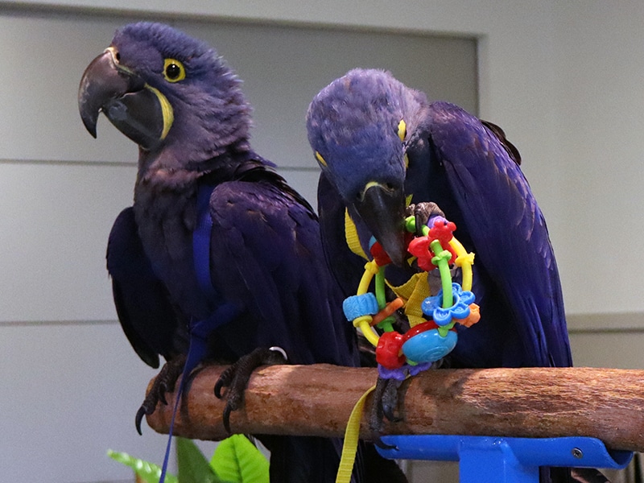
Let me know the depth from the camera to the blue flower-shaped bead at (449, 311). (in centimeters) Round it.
93
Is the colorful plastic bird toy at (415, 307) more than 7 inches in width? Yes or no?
no
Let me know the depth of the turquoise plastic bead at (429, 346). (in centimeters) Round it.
94
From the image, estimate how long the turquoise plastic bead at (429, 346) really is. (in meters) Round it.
0.05
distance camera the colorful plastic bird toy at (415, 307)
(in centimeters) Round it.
100
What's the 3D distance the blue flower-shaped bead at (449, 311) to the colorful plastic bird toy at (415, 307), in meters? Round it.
0.07
